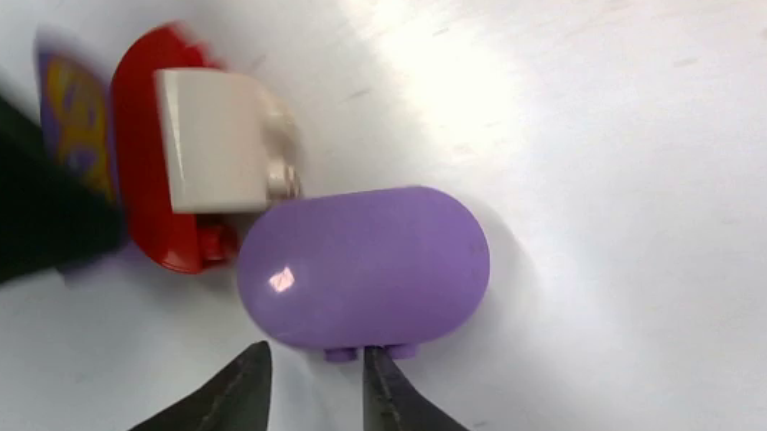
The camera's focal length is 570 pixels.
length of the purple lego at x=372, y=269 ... 61 mm
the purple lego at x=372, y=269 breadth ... 37 mm
